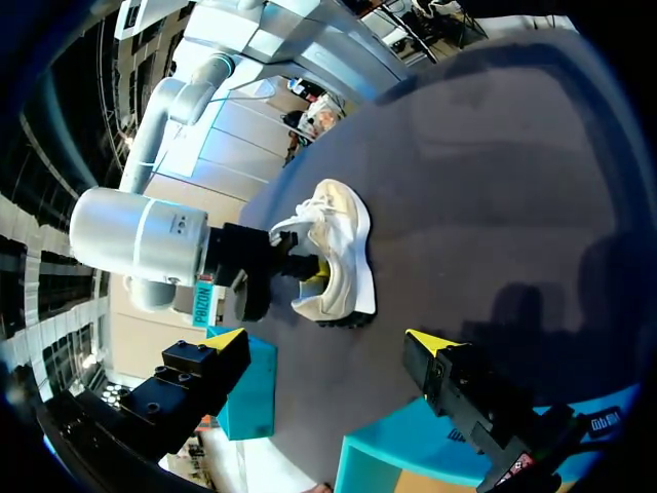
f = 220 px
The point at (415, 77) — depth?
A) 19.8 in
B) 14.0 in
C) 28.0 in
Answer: B) 14.0 in
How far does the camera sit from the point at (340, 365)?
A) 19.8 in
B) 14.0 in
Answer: B) 14.0 in
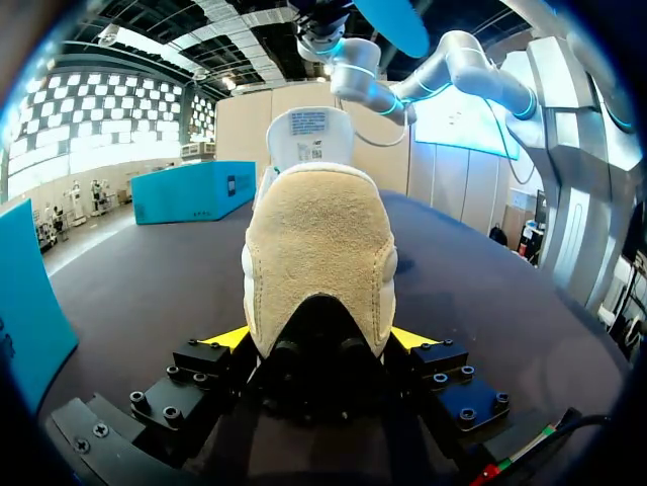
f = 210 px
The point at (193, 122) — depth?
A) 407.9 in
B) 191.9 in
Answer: B) 191.9 in
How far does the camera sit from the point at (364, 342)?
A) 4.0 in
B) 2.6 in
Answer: B) 2.6 in
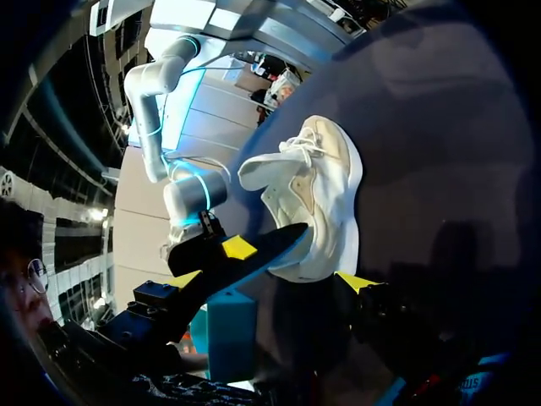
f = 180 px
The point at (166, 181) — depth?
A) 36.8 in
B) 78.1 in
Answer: B) 78.1 in
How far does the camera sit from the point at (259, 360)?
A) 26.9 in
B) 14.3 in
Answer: B) 14.3 in
